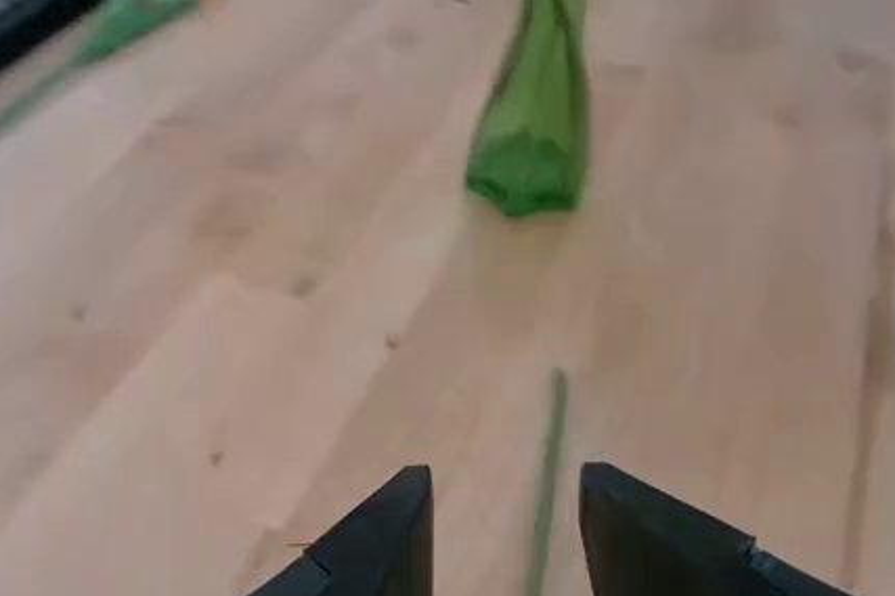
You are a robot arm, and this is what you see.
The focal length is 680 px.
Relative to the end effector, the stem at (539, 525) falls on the right.
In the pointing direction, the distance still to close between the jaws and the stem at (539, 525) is 12.0 cm.
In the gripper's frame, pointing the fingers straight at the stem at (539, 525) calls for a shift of 2.6 cm right and 7.9 cm down.
